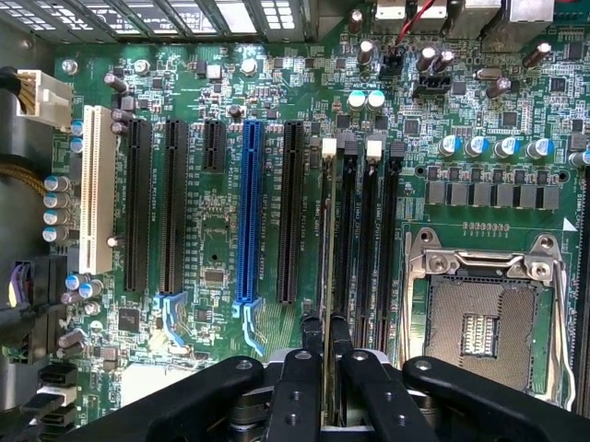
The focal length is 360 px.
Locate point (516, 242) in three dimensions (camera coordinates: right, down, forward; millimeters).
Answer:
(107, 8, 173)

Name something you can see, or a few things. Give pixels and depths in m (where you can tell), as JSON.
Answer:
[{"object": "ram", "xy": [327, 277]}, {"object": "motherboard", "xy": [213, 277], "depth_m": 0.191}, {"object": "open CPU socket", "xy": [479, 314], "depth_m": 0.174}]

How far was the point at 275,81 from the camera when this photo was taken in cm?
18.5

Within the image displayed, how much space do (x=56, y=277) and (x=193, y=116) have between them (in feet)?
0.370

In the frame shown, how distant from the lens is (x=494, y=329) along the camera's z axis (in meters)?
0.175

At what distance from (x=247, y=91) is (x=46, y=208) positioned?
5.10 inches

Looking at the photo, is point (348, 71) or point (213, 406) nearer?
point (213, 406)

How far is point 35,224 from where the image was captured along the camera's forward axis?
19.4 centimetres

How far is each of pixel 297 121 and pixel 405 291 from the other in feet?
0.323

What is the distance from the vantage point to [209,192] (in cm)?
19.0

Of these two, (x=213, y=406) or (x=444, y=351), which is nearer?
(x=213, y=406)

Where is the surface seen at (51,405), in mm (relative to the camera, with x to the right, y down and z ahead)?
(-127, 95, 188)

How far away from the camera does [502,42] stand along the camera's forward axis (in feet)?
0.539

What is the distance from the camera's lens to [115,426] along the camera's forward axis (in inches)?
2.89

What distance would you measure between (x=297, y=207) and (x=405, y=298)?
2.74 inches

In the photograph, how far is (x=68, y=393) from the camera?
197 millimetres

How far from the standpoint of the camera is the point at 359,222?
0.589 ft

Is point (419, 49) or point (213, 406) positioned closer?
point (213, 406)
